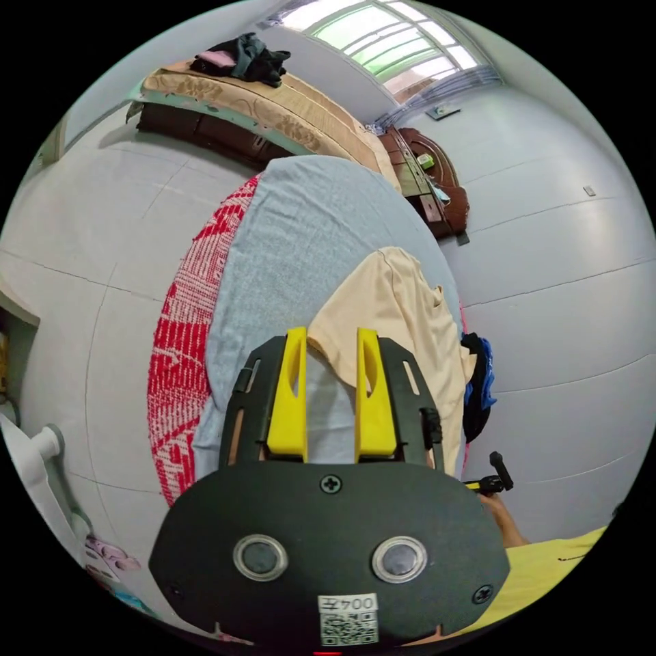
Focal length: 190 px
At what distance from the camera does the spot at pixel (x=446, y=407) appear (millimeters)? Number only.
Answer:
538
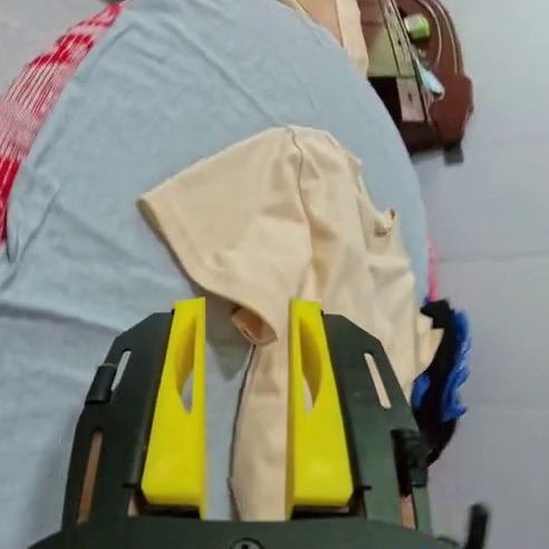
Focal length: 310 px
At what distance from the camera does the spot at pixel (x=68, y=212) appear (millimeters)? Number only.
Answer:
194
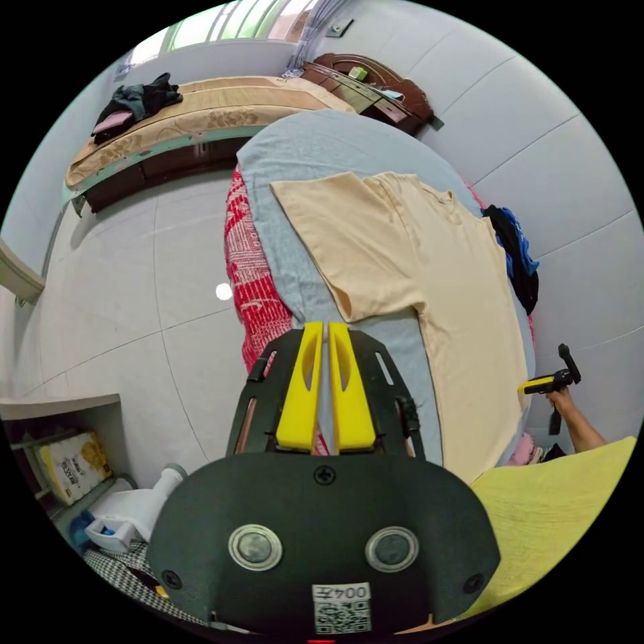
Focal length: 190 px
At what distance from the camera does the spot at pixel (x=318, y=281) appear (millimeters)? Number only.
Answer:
243
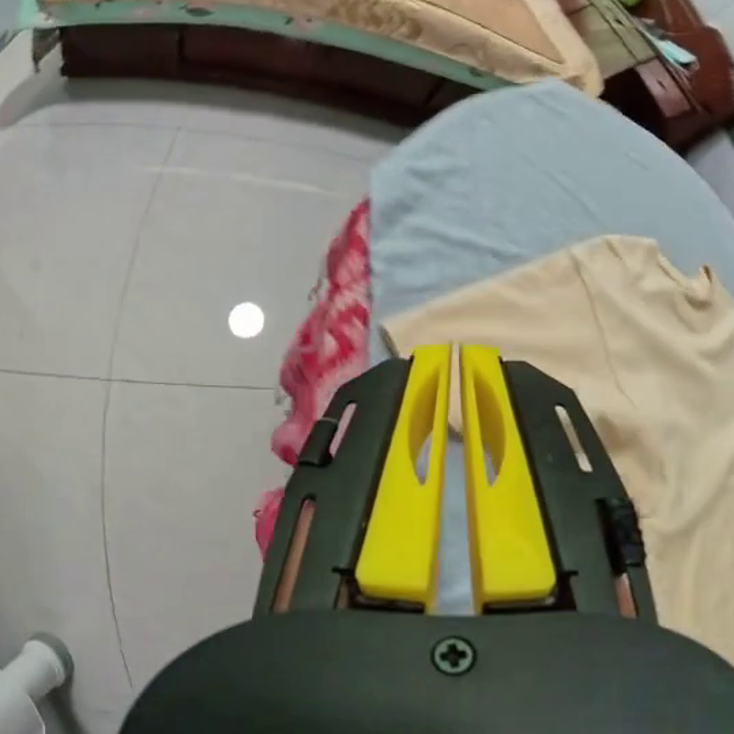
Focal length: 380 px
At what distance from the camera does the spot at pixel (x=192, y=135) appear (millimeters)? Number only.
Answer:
1381
